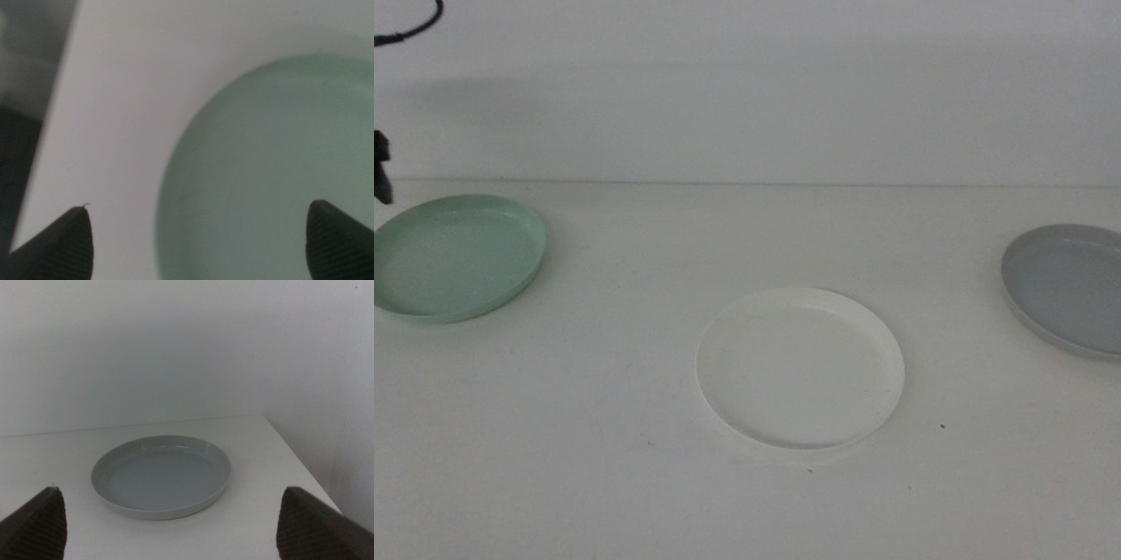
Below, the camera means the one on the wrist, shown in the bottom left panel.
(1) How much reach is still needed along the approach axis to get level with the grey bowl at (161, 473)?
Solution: 336 mm
